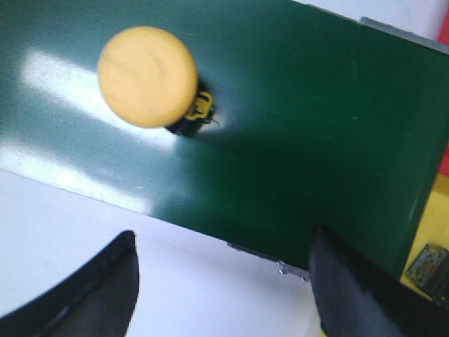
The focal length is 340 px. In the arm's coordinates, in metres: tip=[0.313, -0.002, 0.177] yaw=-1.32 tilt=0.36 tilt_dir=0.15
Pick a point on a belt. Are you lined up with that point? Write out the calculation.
Belt: pixel (295, 140)
Spot straight below the gripper: (224, 213)
Gap right in the picture: about 0.044 m
Gap up in the picture: about 0.042 m
Picture right, in the arm's axes = (cos(yaw), sin(yaw)) = (cos(-1.32), sin(-1.32)) = (0.248, -0.969)
Picture up, in the arm's axes = (-sin(yaw), cos(yaw)) = (0.969, 0.248)
Move = gap right * picture right + gap up * picture up = 0.044 * (0.248, -0.969) + 0.042 * (0.969, 0.248) = (0.052, -0.032) m
Goal = tip + move = (0.313, -0.002) + (0.052, -0.032) = (0.365, -0.034) m
Length of the move = sqrt(0.052^2 + (-0.032)^2) = 0.061 m
Lined up (within 0.02 m)? 0.061 >= 0.02, so no
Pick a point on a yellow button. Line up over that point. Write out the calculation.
Yellow button: pixel (146, 76)
Spot straight below the gripper: (224, 213)
Gap right in the picture: about -0.032 m
Gap up in the picture: about 0.066 m
Picture right, in the arm's axes = (cos(yaw), sin(yaw)) = (cos(-1.32), sin(-1.32)) = (0.248, -0.969)
Picture up, in the arm's axes = (-sin(yaw), cos(yaw)) = (0.969, 0.248)
Move = gap right * picture right + gap up * picture up = -0.032 * (0.248, -0.969) + 0.066 * (0.969, 0.248) = (0.056, 0.047) m
Goal = tip + move = (0.313, -0.002) + (0.056, 0.047) = (0.369, 0.045) m
Length of the move = sqrt(0.056^2 + 0.047^2) = 0.073 m
Already lined up (within 0.02 m)? 0.073 >= 0.02, so no
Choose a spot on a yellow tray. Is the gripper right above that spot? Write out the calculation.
Yellow tray: pixel (434, 218)
Spot straight below the gripper: (224, 213)
Gap right in the picture: about 0.172 m
Gap up in the picture: about -0.019 m
Picture right, in the arm's axes = (cos(yaw), sin(yaw)) = (cos(-1.32), sin(-1.32)) = (0.248, -0.969)
Picture up, in the arm's axes = (-sin(yaw), cos(yaw)) = (0.969, 0.248)
Move = gap right * picture right + gap up * picture up = 0.172 * (0.248, -0.969) + (-0.019) * (0.969, 0.248) = (0.024, -0.171) m
Goal = tip + move = (0.313, -0.002) + (0.024, -0.171) = (0.337, -0.173) m
Length of the move = sqrt(0.024^2 + (-0.171)^2) = 0.173 m
Lined up (within 0.02 m)? 0.173 >= 0.02, so no
